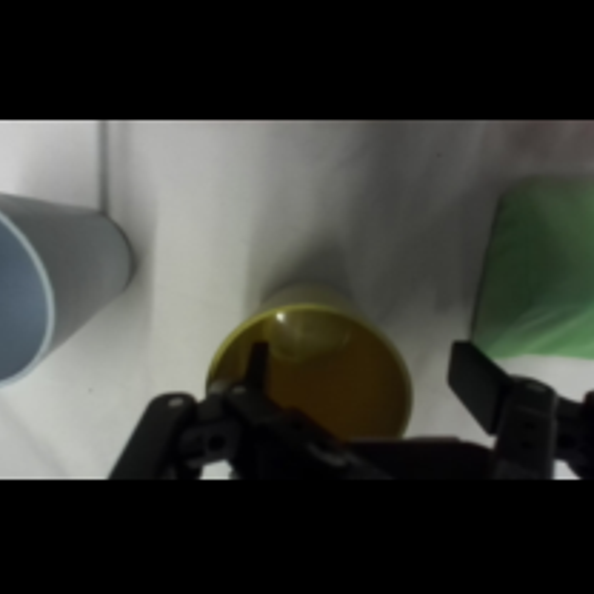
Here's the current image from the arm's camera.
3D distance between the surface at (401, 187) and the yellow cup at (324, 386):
117 mm
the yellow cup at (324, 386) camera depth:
194 mm
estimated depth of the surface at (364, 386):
173 mm
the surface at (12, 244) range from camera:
190 mm
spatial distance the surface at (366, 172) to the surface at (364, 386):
112 mm
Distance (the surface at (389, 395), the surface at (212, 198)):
138 mm
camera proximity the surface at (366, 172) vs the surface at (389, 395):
the surface at (389, 395)
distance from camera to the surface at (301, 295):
156 mm
